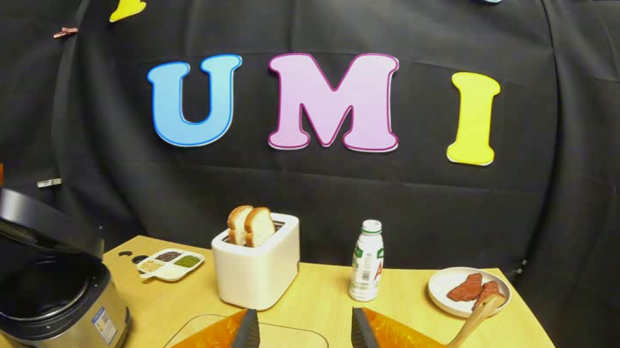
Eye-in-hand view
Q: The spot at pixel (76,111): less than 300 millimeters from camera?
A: no
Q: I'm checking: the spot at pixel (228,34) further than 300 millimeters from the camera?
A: yes
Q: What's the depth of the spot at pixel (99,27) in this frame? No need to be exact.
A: 670 millimeters
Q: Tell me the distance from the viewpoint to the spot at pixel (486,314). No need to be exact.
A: 246 millimeters
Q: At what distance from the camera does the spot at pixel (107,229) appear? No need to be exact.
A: 769 millimeters
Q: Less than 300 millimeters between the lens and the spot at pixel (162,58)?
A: no
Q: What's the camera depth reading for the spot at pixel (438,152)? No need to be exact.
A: 740 millimeters
